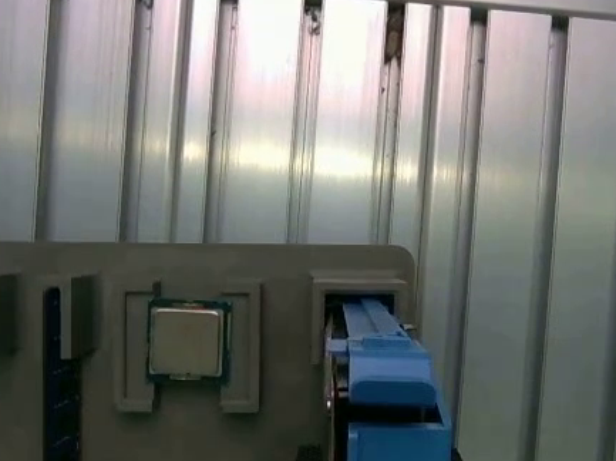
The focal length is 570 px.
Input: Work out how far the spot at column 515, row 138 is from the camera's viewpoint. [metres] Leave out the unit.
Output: 0.271
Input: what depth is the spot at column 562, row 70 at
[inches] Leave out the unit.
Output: 10.7
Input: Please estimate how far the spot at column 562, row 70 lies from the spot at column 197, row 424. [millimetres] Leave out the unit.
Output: 245
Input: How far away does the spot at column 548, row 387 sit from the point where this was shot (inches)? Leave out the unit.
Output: 10.5
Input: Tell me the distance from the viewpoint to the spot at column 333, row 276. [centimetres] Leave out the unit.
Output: 24.9
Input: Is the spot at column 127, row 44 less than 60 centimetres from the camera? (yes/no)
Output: yes
